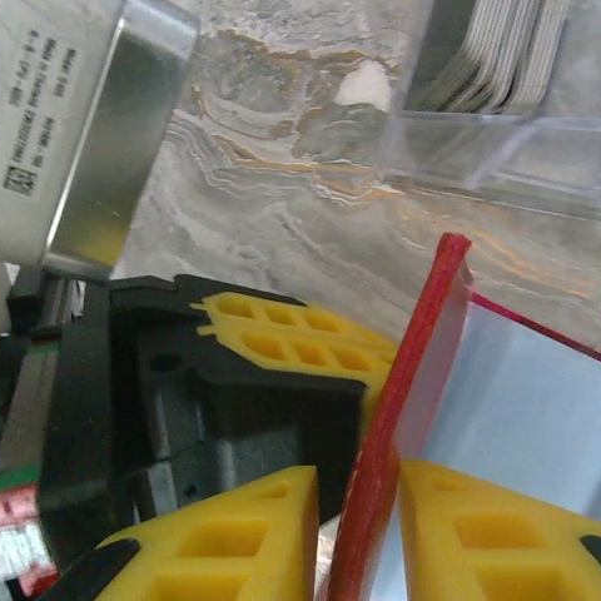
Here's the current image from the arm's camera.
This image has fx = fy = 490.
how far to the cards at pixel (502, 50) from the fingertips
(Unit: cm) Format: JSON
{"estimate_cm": 9.2}
